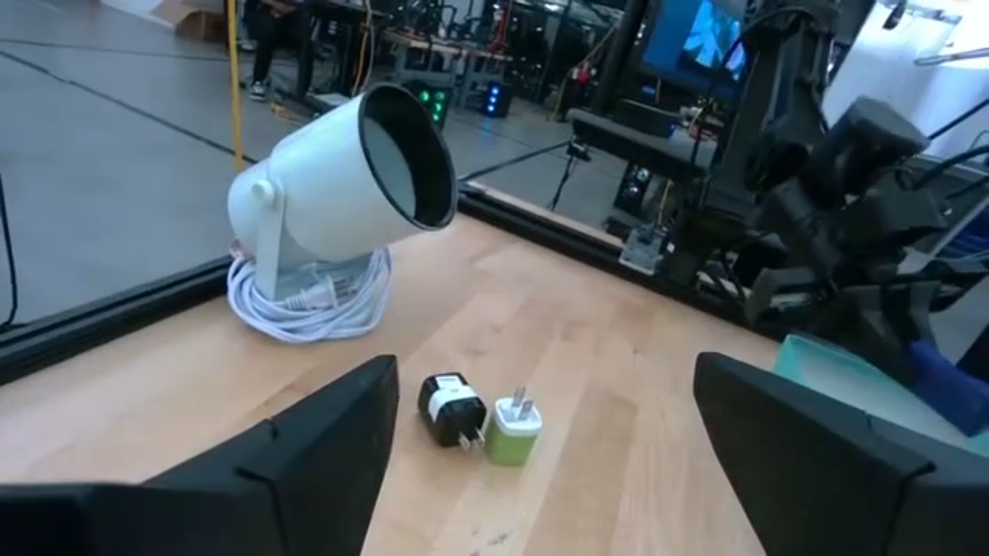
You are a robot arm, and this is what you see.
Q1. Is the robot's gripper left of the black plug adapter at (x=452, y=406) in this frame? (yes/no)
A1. No.

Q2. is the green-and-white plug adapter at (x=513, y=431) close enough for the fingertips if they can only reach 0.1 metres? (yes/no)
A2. No.

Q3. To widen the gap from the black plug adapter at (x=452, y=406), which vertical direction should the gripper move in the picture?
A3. Up.

